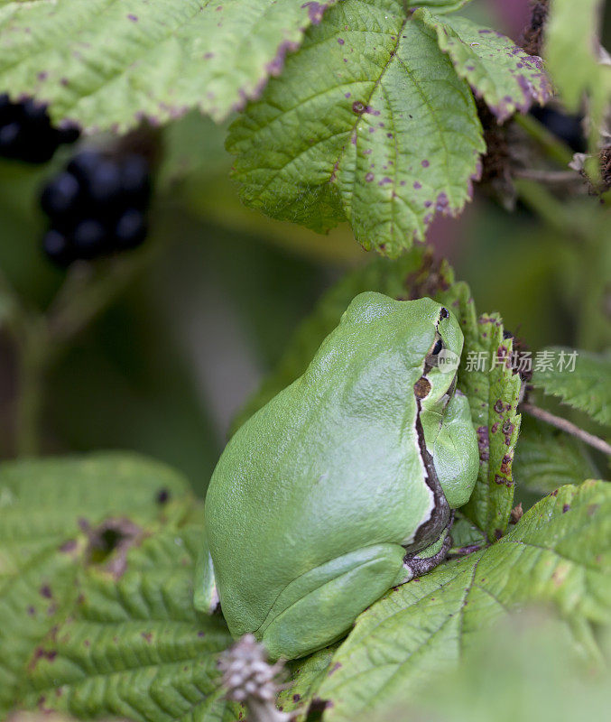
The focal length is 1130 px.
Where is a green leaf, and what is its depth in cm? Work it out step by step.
Location: (487, 403)
Edge pixels: (444, 263), (501, 533)
Size in pixels = √((501 - 444)² + (533 - 263)²) = 276 px
True size ≈ 2.9 cm
Distance from the camera = focal length · true size / size in pixels = 1130 · 2.9 / 276 = 11.9 cm
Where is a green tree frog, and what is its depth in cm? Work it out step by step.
Location: (343, 476)
Edge pixels: (256, 636), (440, 306)
Size in pixels = √((440 - 256)² + (636 - 306)²) = 378 px
True size ≈ 3.8 cm
Distance from the camera = focal length · true size / size in pixels = 1130 · 3.8 / 378 = 11.4 cm
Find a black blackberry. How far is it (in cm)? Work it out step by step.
Location: (97, 207)
Edge pixels: (48, 255), (143, 158)
Size in pixels = √((143 - 48)² + (255 - 158)²) = 136 px
True size ≈ 2.0 cm
Distance from the camera = focal length · true size / size in pixels = 1130 · 2.0 / 136 = 16.6 cm
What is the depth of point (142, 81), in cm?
11.1
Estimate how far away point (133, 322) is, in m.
0.220
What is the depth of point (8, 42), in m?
0.112
